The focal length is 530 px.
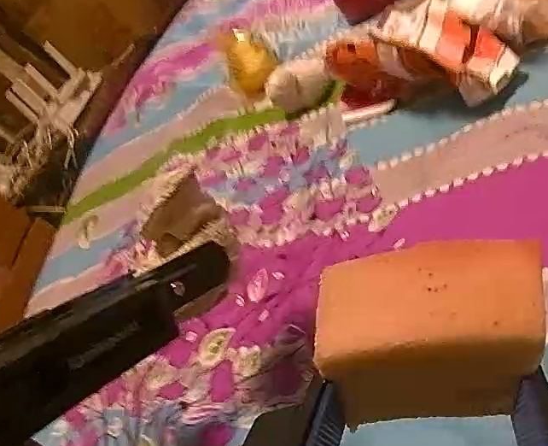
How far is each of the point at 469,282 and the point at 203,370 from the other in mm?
250

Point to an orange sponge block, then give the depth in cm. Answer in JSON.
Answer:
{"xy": [428, 318], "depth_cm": 9.7}

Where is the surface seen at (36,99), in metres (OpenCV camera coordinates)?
(-0.789, -0.381, 1.541)

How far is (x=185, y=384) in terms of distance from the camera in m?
0.322

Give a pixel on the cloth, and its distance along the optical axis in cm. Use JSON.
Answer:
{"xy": [181, 207], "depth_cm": 22.9}

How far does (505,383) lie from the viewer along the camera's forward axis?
95 millimetres

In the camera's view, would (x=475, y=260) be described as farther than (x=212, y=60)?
No

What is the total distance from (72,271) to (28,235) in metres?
0.700

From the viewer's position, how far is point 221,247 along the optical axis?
0.225 meters

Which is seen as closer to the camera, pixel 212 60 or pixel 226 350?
pixel 226 350

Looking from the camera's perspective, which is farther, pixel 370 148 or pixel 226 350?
pixel 370 148

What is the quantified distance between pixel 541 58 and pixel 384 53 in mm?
105

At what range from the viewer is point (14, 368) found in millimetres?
124

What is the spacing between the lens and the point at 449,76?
0.310m

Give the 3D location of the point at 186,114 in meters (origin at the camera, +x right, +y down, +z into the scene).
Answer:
(-0.106, -0.123, 0.600)

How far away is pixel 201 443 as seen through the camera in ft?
0.916

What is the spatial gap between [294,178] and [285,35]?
25.5cm

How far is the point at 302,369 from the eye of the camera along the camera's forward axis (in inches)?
10.68

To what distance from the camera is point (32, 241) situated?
3.823 feet
